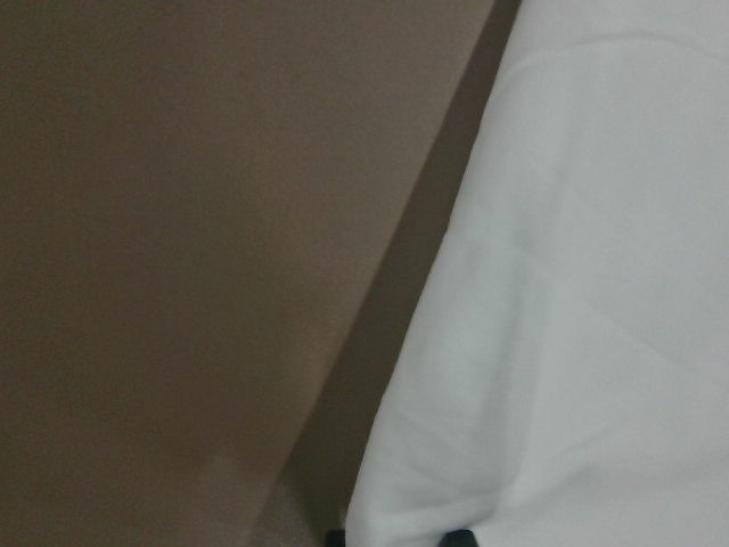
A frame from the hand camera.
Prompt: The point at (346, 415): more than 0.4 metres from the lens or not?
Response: no

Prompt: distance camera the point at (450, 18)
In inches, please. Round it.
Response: 7 inches from the camera.

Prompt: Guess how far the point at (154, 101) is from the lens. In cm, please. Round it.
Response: It's 15 centimetres away.

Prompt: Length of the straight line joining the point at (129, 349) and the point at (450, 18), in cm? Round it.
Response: They're about 14 centimetres apart.

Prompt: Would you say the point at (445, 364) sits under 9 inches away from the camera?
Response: yes

